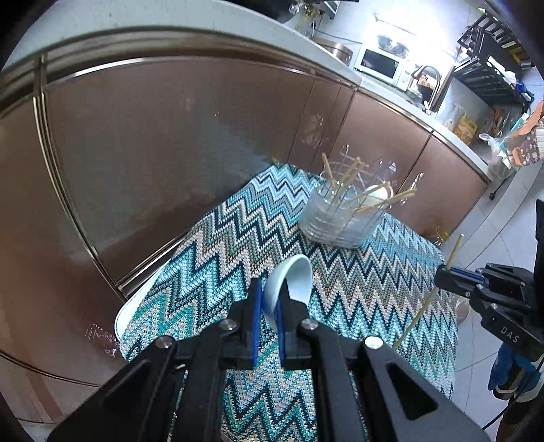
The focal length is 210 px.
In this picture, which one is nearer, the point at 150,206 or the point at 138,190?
the point at 138,190

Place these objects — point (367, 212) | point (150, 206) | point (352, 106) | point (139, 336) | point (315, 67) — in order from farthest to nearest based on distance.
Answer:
point (352, 106) → point (315, 67) → point (367, 212) → point (150, 206) → point (139, 336)

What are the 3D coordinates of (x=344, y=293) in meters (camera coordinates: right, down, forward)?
(0.125, 0.107, 0.319)

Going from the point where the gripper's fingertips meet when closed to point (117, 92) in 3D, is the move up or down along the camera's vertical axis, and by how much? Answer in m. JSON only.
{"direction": "up", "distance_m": 0.163}

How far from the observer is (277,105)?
382mm

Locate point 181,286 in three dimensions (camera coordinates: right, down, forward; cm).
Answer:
(-12.0, 7.8, 26.0)

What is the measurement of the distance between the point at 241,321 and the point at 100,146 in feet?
0.678

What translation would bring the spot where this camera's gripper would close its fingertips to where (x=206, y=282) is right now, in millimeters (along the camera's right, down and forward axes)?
(-87, 40, 144)

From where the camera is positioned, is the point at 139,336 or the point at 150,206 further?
the point at 150,206

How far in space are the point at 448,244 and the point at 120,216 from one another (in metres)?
1.410

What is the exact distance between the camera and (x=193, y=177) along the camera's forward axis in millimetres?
309

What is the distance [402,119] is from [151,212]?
1.120m

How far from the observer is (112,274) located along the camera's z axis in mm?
246

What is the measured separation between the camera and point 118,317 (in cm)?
20.8

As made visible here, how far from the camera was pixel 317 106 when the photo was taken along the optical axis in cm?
55.8

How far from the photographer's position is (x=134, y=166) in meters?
0.200

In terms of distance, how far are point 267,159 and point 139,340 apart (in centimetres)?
46.7

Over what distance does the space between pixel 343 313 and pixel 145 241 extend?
0.328 metres

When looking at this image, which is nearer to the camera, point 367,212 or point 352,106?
point 367,212

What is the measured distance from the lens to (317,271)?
338 millimetres

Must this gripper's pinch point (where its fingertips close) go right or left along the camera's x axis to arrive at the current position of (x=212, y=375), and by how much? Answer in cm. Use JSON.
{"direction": "left", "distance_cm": 1.8}

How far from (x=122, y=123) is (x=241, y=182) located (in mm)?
318

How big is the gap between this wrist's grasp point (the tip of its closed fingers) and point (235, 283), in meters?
0.169

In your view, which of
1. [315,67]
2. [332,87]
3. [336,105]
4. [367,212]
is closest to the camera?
[367,212]

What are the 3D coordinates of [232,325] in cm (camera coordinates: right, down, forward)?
(-1.5, 4.0, 7.9)

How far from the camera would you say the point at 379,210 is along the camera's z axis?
0.322 metres

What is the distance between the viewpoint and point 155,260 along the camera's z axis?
1.055 feet
